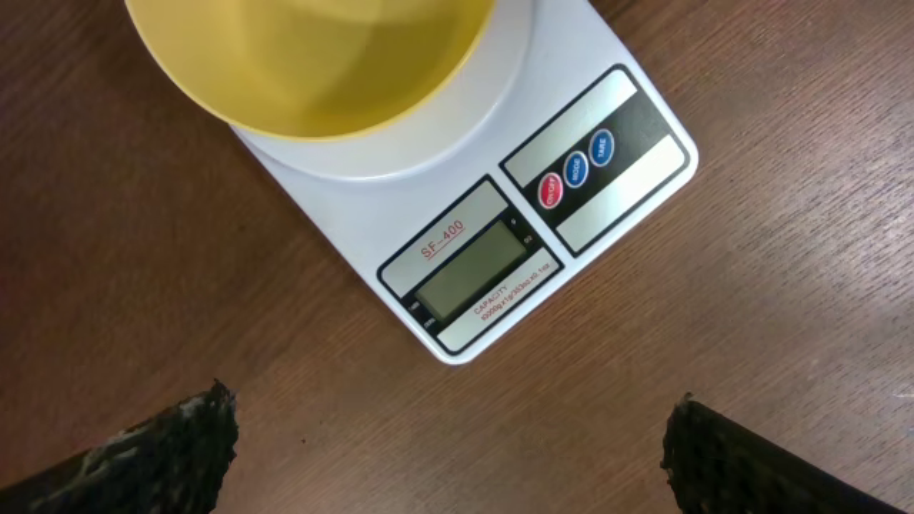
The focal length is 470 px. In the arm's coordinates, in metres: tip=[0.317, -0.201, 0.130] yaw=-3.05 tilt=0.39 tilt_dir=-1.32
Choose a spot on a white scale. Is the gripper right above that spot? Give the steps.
White scale: at (467, 202)
Where the gripper would land: (472, 311)
Offset right in the image ≈ -0.003 m
Offset up in the image ≈ 0.050 m
Image right, in the arm's axes = (cos(yaw), sin(yaw)) = (cos(-3.05), sin(-3.05)) = (-0.996, -0.091)
Image up, in the arm's axes = (-sin(yaw), cos(yaw)) = (0.091, -0.996)
Move = offset right * image right + offset up * image up = -0.003 * (-0.996, -0.091) + 0.050 * (0.091, -0.996) = (0.008, -0.050) m
New position = tip + move = (0.317, -0.201) + (0.008, -0.050) = (0.325, -0.251) m
Length of the move = sqrt(0.008^2 + (-0.050)^2) = 0.051 m
Lined up (within 0.02 m)? 0.051 >= 0.02, so no
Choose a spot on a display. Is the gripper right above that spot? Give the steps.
Display: at (490, 254)
Where the gripper would land: (472, 311)
Offset right in the image ≈ 0.007 m
Offset up in the image ≈ 0.026 m
Image right, in the arm's axes = (cos(yaw), sin(yaw)) = (cos(-3.05), sin(-3.05)) = (-0.996, -0.091)
Image up, in the arm's axes = (-sin(yaw), cos(yaw)) = (0.091, -0.996)
Move = offset right * image right + offset up * image up = 0.007 * (-0.996, -0.091) + 0.026 * (0.091, -0.996) = (-0.005, -0.027) m
New position = tip + move = (0.317, -0.201) + (-0.005, -0.027) = (0.312, -0.228) m
Length of the move = sqrt((-0.005)^2 + (-0.027)^2) = 0.027 m
Lined up (within 0.02 m)? 0.027 >= 0.02, so no
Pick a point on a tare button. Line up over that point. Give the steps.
Tare button: at (576, 163)
Where the gripper would land: (472, 311)
Offset right in the image ≈ 0.044 m
Offset up in the image ≈ 0.067 m
Image right, in the arm's axes = (cos(yaw), sin(yaw)) = (cos(-3.05), sin(-3.05)) = (-0.996, -0.091)
Image up, in the arm's axes = (-sin(yaw), cos(yaw)) = (0.091, -0.996)
Move = offset right * image right + offset up * image up = 0.044 * (-0.996, -0.091) + 0.067 * (0.091, -0.996) = (-0.038, -0.071) m
New position = tip + move = (0.317, -0.201) + (-0.038, -0.071) = (0.279, -0.272) m
Length of the move = sqrt((-0.038)^2 + (-0.071)^2) = 0.081 m
Lined up before the move (within 0.02 m)? 0.081 >= 0.02, so no
